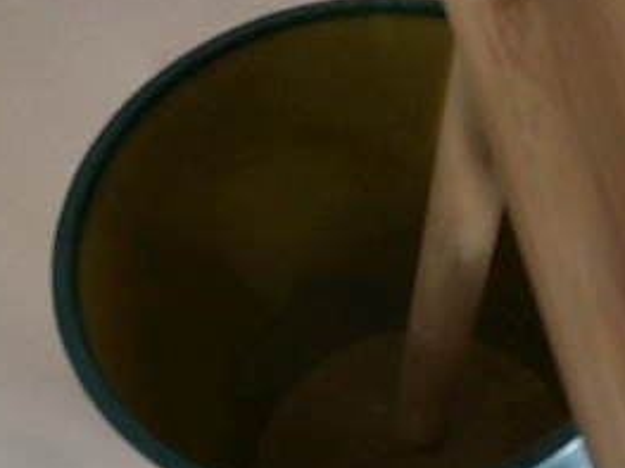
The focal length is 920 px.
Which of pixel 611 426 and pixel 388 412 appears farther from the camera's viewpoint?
pixel 388 412

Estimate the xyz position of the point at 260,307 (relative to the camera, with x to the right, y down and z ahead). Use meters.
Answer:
(-0.010, 0.015, 0.184)

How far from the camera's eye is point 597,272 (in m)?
0.07

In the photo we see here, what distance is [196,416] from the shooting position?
0.17 m

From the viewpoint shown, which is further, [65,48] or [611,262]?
[65,48]

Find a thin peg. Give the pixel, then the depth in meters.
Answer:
(452, 245), 0.109 meters

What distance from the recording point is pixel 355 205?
6.88 inches

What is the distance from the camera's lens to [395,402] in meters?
0.20

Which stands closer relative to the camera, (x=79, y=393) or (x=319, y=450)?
(x=319, y=450)

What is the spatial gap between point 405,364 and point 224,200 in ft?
0.14

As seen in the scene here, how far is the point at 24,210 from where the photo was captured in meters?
0.56

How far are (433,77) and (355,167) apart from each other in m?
0.03

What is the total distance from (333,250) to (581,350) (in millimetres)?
117

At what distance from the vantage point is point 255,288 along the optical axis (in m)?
0.18

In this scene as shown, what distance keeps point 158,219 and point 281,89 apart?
1.13 inches

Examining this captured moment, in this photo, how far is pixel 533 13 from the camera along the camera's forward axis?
75 millimetres

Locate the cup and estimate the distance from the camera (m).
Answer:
(179, 269), 0.162 m

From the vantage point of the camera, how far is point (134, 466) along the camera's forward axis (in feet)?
3.62

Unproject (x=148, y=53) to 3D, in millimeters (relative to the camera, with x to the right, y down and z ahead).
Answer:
(-73, -81, 460)
